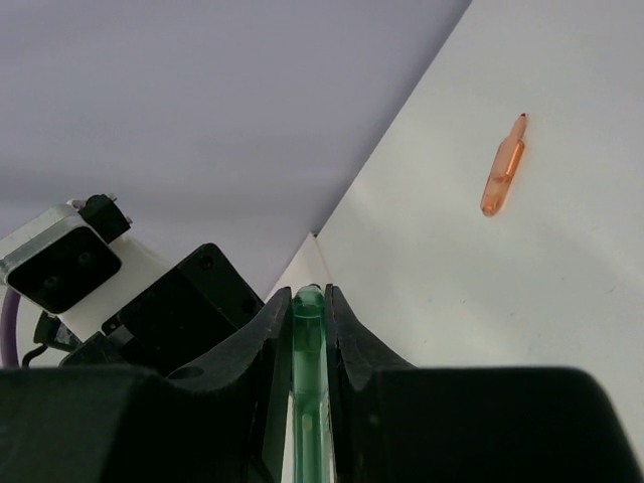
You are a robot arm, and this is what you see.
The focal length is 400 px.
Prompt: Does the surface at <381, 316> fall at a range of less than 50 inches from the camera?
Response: yes

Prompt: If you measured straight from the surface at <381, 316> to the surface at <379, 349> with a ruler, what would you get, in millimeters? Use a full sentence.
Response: The real-world distance between the surface at <381, 316> and the surface at <379, 349> is approximately 433 millimeters.

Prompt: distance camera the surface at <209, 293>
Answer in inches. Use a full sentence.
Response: The z-distance from the camera to the surface at <209, 293> is 8.4 inches.

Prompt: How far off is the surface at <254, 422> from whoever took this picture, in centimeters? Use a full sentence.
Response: Seen from the camera, the surface at <254, 422> lies at a depth of 6.2 centimeters.

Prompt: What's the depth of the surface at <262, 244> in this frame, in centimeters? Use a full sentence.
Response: From the viewpoint of this photo, the surface at <262, 244> is 80.2 centimeters away.

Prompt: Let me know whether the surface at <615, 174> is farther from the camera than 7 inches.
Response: yes

